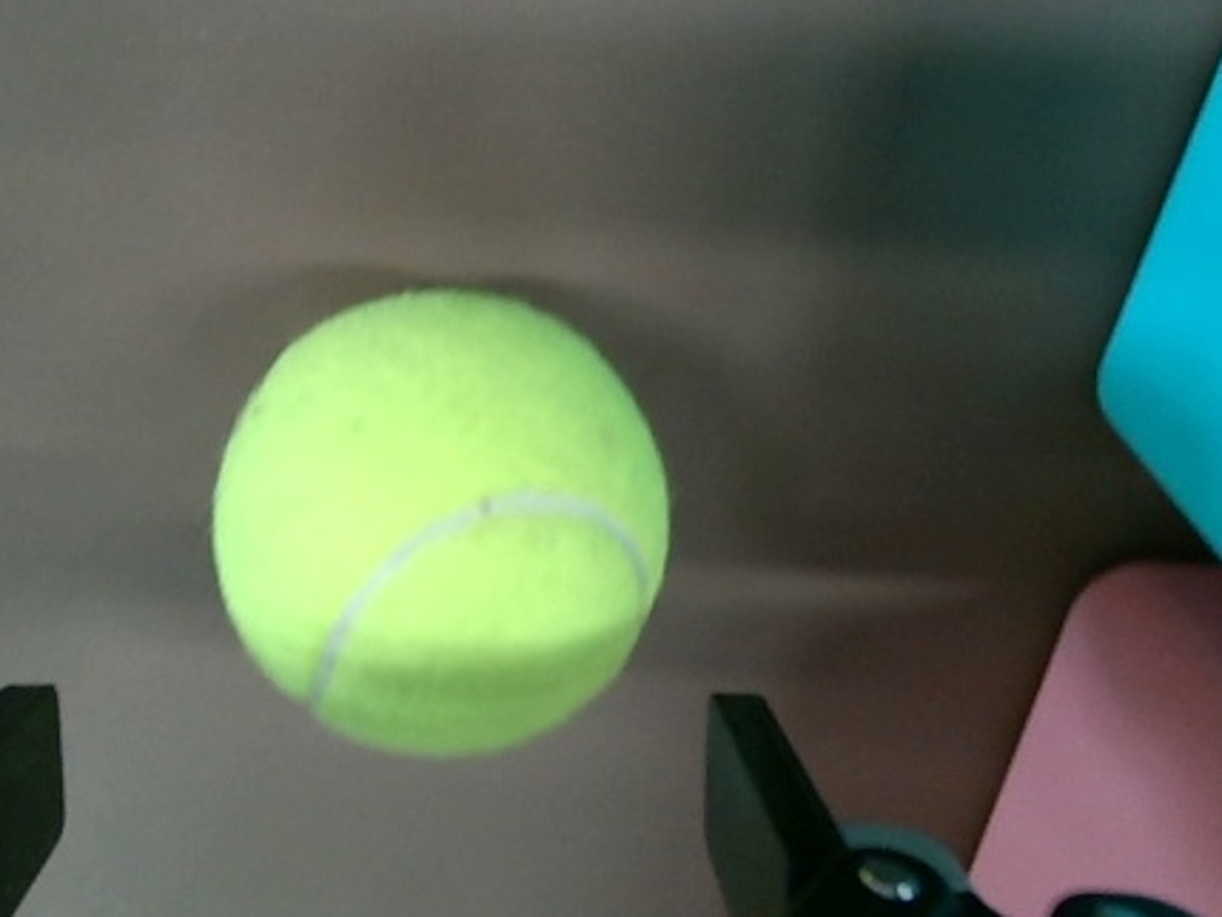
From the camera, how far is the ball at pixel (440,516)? 14.2 cm.
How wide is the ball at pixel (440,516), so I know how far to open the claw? 6.5 cm.
